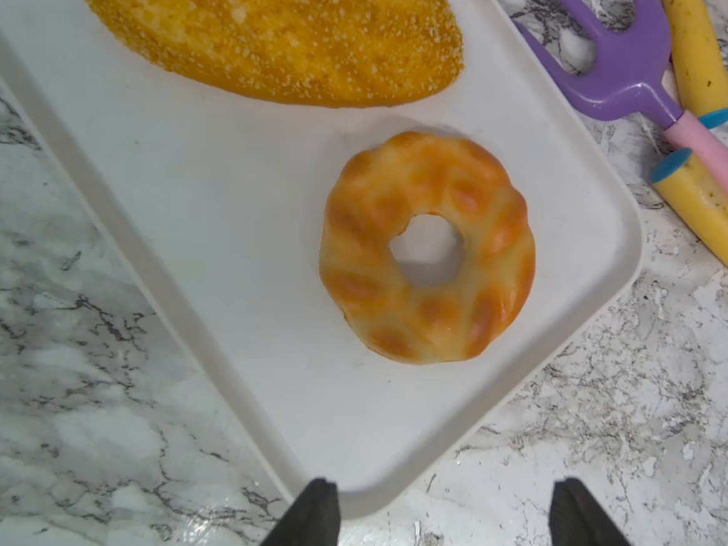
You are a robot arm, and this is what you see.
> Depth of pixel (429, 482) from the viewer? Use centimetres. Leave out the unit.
20.3
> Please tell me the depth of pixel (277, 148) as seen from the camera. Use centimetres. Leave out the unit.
21.4
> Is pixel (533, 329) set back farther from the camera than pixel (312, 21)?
yep
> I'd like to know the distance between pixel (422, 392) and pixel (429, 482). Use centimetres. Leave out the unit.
4.0
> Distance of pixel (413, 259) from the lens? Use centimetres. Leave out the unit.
21.1
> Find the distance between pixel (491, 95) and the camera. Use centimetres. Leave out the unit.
22.4
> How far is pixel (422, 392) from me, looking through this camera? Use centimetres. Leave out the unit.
20.6
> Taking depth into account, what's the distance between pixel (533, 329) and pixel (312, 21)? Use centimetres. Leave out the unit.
17.1
